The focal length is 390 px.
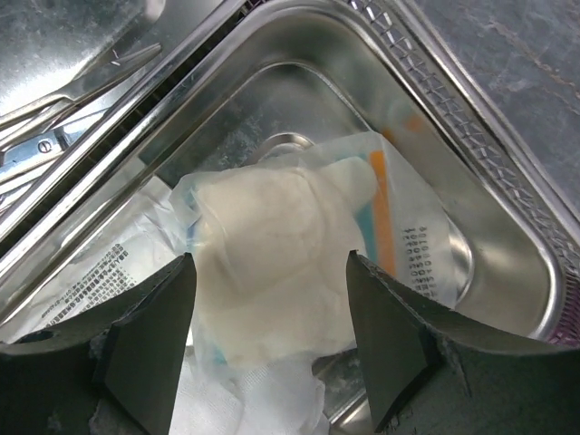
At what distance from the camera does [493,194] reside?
0.143m

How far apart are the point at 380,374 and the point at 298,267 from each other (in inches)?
2.39

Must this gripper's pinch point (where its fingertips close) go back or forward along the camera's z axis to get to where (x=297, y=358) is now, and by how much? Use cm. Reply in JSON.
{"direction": "forward", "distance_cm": 2.1}

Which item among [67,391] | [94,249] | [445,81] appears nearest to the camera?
[67,391]

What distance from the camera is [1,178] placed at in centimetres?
15.5

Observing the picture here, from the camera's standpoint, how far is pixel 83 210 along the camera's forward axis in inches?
6.31

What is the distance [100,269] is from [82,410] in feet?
0.385

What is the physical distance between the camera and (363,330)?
4.85 inches

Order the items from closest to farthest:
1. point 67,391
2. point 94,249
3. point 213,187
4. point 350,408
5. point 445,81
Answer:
1. point 67,391
2. point 445,81
3. point 213,187
4. point 94,249
5. point 350,408

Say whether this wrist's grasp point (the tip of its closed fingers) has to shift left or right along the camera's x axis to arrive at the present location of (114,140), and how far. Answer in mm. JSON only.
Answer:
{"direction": "left", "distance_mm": 51}

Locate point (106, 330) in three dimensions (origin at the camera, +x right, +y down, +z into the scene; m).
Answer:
(-0.037, 0.023, 0.077)

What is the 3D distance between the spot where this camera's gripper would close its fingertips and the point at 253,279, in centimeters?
1.1

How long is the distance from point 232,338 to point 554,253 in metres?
0.125

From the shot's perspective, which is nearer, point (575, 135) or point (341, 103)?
point (341, 103)

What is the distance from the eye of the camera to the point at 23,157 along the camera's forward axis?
15.5 cm

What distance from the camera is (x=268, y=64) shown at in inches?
6.68

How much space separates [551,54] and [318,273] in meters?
0.158

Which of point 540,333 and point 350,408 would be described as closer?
point 540,333

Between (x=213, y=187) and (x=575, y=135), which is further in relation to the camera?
(x=575, y=135)

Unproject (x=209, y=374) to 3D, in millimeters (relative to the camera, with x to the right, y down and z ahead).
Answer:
(-34, 67, 164)

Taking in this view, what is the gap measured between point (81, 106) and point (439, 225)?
162mm

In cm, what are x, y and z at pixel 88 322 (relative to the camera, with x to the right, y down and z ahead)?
(-4.3, 2.3, 8.2)

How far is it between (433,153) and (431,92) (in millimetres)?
28

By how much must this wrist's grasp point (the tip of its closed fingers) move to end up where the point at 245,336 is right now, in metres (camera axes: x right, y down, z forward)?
(-0.011, 0.031, 0.008)

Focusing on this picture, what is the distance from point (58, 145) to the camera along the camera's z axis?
15.7cm

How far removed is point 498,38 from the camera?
190 millimetres

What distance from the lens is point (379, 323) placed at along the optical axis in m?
0.106
